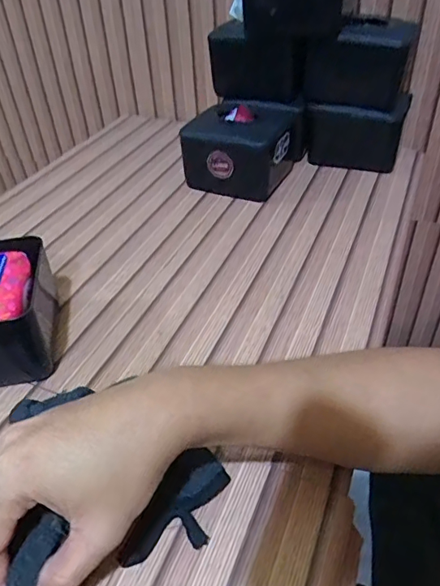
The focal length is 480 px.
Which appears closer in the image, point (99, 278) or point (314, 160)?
point (99, 278)

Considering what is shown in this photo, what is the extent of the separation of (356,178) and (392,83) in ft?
0.489

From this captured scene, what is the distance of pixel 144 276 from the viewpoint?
525 mm

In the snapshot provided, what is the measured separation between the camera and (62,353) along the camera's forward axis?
0.444m

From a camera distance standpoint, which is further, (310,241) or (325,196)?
(325,196)

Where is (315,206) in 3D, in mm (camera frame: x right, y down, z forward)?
(123, -112, 620)

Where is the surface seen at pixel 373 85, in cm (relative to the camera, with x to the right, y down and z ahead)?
(22.0, -29.9, 69.0)

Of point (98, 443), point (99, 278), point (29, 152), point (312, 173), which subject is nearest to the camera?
point (98, 443)

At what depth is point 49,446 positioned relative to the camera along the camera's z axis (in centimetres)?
24.9

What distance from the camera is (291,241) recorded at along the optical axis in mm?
559

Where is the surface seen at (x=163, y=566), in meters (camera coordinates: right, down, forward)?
(-0.035, 0.170, 0.298)

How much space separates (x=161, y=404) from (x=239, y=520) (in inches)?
4.31

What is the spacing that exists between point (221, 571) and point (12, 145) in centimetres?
106.5

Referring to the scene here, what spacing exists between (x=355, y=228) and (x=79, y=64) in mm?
643

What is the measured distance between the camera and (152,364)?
16.96 inches

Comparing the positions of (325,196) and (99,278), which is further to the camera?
(325,196)

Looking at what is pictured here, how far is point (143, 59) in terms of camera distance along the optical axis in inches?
33.25

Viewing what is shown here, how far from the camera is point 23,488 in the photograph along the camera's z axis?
239mm

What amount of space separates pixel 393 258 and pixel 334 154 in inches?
8.86

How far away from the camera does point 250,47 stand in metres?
0.658

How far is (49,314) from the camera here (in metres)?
0.475

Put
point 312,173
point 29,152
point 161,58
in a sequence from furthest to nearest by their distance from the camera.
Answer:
1. point 29,152
2. point 161,58
3. point 312,173

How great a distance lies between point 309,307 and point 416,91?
49.4 cm
